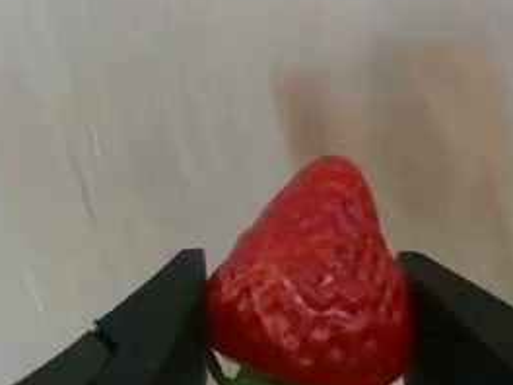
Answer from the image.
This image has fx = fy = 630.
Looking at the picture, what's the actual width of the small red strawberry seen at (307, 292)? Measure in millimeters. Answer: I'd estimate 30 millimeters.
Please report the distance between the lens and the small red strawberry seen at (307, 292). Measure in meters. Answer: 0.088 meters or so.
